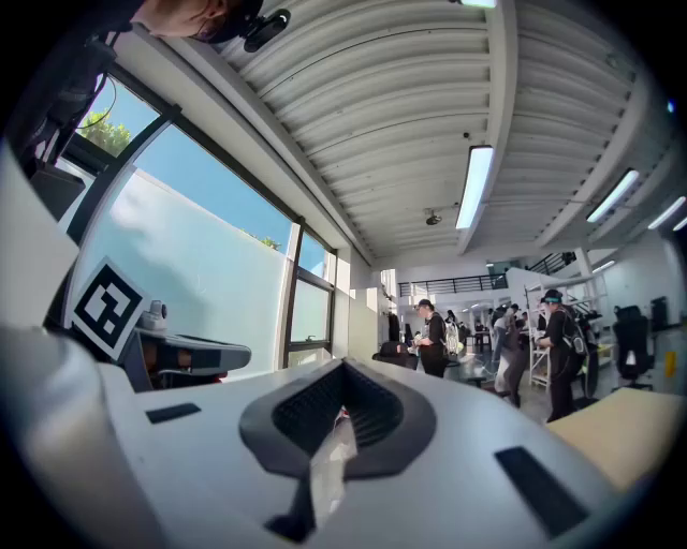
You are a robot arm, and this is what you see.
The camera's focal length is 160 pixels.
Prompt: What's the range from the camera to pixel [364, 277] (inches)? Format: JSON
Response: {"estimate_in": 120.4}

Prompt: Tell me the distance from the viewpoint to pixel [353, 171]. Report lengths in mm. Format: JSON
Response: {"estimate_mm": 1541}

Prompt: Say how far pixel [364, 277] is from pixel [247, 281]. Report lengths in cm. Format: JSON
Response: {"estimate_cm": 216.3}

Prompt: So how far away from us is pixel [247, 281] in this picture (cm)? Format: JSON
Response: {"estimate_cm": 126.0}

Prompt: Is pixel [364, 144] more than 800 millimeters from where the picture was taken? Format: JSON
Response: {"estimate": true}

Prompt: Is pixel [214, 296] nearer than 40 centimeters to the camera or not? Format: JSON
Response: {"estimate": false}

